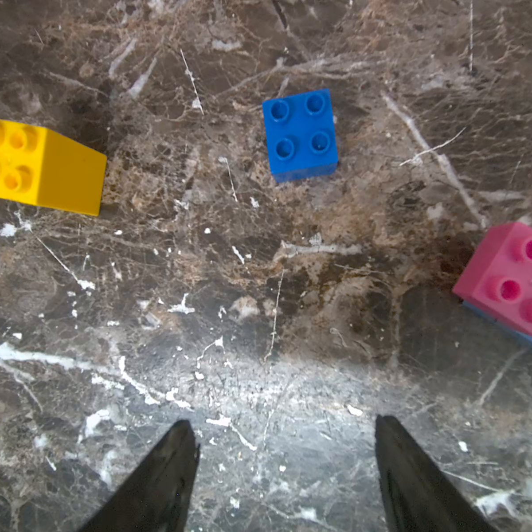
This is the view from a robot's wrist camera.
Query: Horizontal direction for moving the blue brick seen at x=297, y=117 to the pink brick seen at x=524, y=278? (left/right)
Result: right
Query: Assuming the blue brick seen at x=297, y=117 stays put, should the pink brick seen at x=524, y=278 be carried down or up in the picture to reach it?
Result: up
